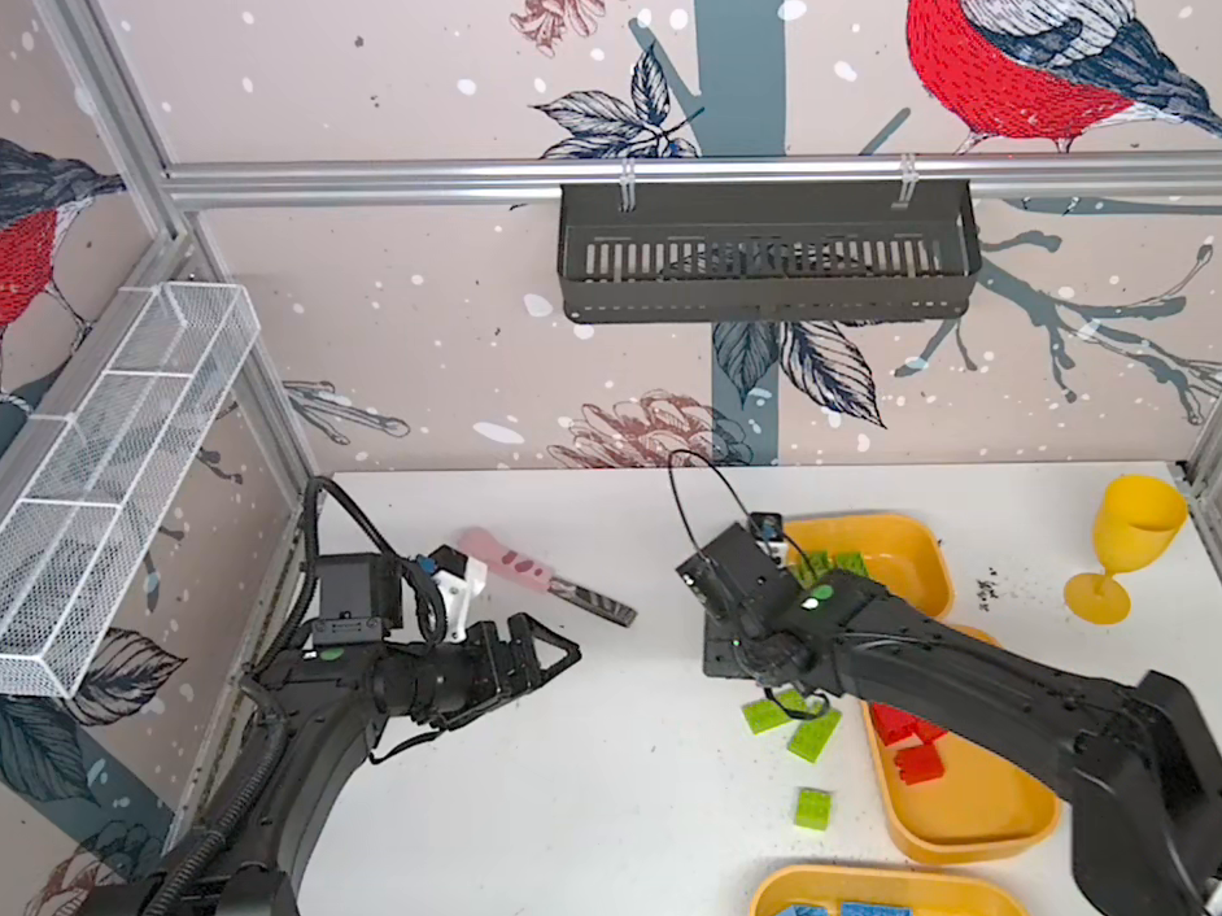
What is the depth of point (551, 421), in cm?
123.9
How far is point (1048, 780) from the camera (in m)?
0.557
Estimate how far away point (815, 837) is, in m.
0.921
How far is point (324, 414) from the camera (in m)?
1.219
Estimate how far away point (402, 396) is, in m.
1.206
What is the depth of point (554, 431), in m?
1.248
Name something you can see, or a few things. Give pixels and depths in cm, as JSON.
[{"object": "red brick", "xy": [915, 767], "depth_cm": 96.6}]
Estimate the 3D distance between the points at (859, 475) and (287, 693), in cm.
83.3
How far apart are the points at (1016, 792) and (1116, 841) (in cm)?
44.9
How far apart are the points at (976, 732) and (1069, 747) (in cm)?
7.5
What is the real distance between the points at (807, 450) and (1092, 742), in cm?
79.4
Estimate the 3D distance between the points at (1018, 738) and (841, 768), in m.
0.426
